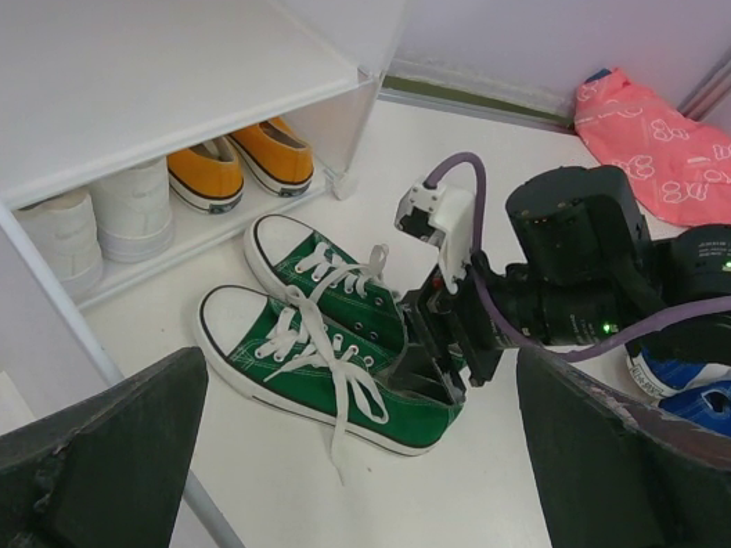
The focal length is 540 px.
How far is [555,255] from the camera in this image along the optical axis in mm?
336

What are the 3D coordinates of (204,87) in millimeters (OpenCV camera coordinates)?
(-136, -157, 458)

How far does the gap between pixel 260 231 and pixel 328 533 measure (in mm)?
294

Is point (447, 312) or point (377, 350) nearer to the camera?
point (447, 312)

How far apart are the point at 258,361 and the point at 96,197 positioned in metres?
0.196

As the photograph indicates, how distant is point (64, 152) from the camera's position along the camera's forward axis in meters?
0.369

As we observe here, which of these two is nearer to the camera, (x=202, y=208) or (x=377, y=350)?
(x=377, y=350)

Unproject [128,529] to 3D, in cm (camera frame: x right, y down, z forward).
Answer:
(-4.6, 4.9, 10.2)

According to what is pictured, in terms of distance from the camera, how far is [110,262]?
1.636ft

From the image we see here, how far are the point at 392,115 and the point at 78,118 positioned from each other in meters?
0.493

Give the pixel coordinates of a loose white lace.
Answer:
(337, 428)

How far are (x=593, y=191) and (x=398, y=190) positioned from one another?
412 mm

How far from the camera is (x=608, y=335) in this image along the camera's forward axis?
1.138ft

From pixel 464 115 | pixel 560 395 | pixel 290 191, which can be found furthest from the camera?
pixel 464 115

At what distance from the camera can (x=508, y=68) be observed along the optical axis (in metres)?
0.909

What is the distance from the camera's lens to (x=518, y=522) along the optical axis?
1.664ft

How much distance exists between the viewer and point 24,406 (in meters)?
0.420

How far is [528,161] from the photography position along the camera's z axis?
2.812 ft
